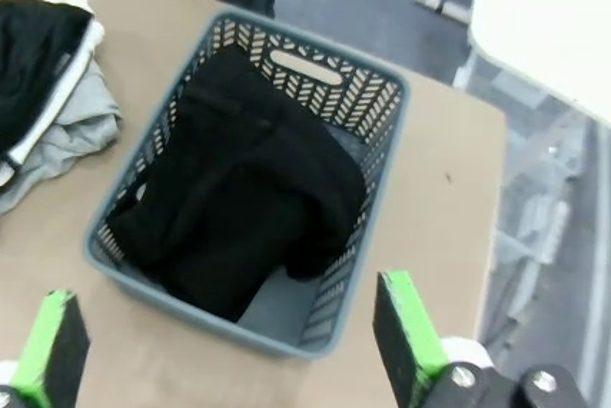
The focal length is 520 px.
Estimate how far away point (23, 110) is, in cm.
51.0
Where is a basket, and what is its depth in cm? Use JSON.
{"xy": [296, 318], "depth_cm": 51.8}
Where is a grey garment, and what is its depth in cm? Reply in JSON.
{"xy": [86, 126], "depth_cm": 55.9}
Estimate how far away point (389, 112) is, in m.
0.553
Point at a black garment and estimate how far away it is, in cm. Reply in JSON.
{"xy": [251, 193], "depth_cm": 43.5}
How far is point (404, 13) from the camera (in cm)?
198.5
